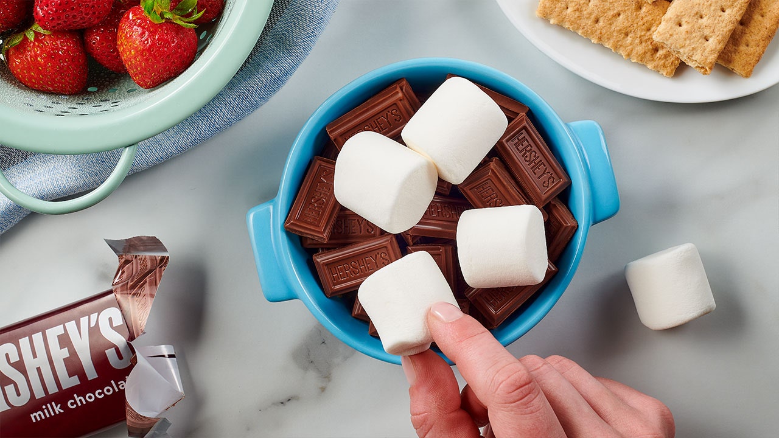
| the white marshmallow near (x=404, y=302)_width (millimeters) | 32 |
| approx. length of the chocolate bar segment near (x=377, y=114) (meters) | 0.033 |
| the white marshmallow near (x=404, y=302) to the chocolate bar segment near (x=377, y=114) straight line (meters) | 0.068 |
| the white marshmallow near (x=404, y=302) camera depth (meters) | 0.221 |
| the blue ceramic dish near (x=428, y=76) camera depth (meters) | 0.247 |
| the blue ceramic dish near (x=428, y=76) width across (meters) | 0.126 |
